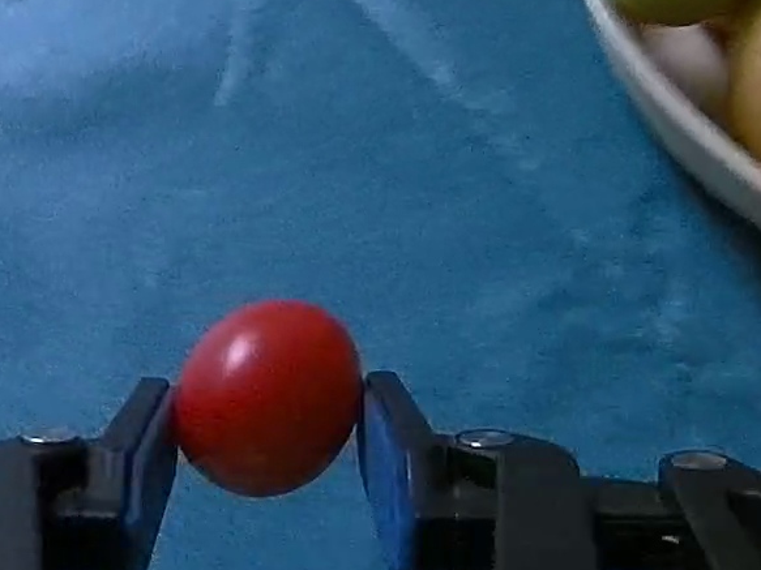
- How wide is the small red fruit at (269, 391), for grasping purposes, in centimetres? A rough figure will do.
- 3 cm
